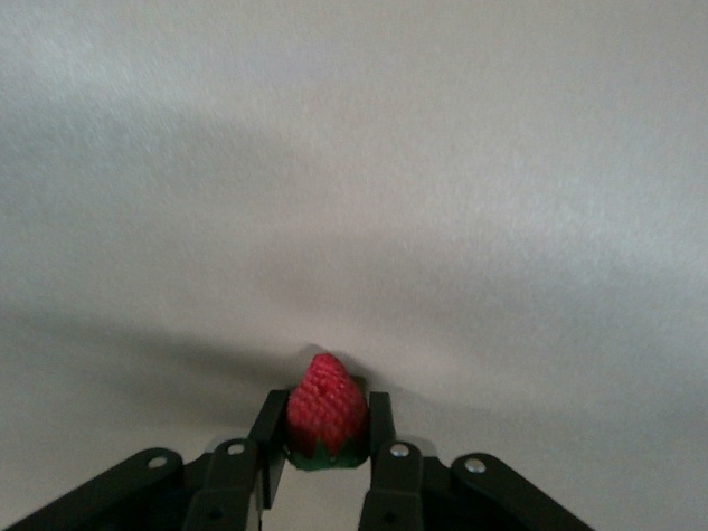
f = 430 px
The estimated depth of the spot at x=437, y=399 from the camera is 0.16 metres.
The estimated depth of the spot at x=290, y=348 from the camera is 0.16 metres.
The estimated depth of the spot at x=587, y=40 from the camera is 0.14 metres.
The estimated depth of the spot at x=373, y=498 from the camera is 0.09 metres.
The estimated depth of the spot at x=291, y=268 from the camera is 0.15 metres.
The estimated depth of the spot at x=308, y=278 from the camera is 0.15 metres.
